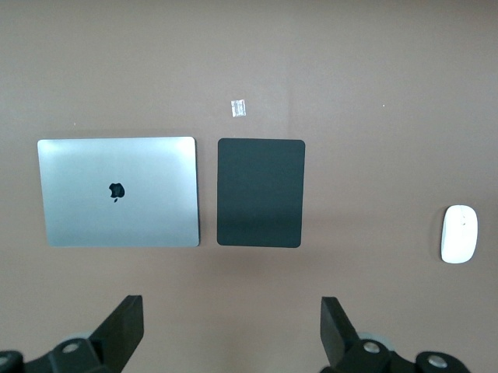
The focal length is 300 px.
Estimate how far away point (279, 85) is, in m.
0.55
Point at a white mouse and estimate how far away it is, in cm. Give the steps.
Position in the image: (459, 240)
Edges: (459, 205), (459, 263)
Apparent size = 263 - 205 = 58 px
True size ≈ 11.0 cm
Distance from the camera = focal length × true size / apparent size = 300 × 11.0 / 58 = 56.9 cm
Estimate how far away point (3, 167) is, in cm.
58.9
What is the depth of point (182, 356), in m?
0.63
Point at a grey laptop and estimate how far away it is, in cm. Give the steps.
Position in the image: (114, 192)
Edges: (43, 194), (197, 191)
Apparent size = √((197 - 43)² + (194 - 191)²) = 154 px
True size ≈ 30.4 cm
Distance from the camera = focal length × true size / apparent size = 300 × 30.4 / 154 = 59.2 cm
